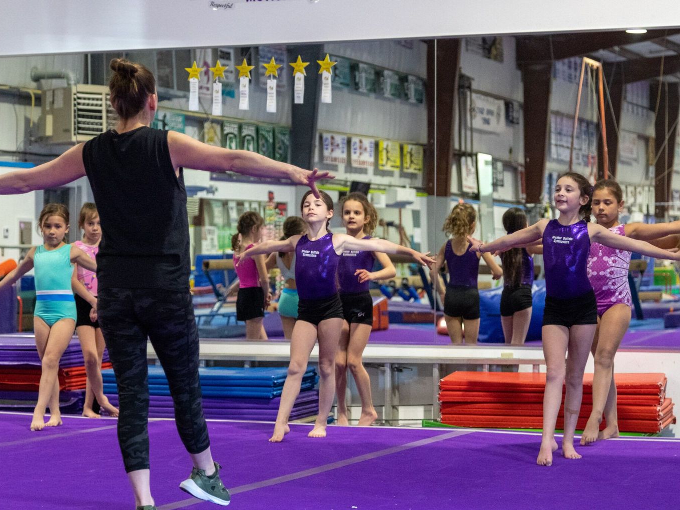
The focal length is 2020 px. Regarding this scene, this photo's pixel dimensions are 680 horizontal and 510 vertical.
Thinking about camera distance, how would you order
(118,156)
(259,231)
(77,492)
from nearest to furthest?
(118,156), (77,492), (259,231)

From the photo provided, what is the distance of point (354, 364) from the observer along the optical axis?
549 inches

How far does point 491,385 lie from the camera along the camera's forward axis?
13916 mm

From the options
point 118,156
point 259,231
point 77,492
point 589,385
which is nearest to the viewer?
point 118,156

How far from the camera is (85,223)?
14.3 meters

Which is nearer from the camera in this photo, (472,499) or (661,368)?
(472,499)

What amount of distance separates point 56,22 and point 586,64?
15.3 feet

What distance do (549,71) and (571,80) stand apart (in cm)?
19

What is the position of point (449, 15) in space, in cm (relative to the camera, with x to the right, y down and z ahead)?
(85, -185, 1559)

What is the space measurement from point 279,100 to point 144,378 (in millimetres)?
9159

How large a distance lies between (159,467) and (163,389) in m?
5.19

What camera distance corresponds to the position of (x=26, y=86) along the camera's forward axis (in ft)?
57.9

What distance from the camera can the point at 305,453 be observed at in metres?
11.3

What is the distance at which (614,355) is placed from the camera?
12436mm

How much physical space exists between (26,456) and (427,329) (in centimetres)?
572

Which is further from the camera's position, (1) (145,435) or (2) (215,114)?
(2) (215,114)

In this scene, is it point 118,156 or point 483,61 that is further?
point 483,61

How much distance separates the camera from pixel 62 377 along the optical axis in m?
15.3

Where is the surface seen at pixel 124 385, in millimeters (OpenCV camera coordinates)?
(-833, 505, 7825)

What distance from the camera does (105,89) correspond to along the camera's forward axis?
1755cm

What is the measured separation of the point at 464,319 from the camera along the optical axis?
16.1 m

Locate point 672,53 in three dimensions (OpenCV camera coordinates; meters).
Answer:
(2.48, -1.50, 15.04)

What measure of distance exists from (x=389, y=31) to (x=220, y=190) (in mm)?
2340
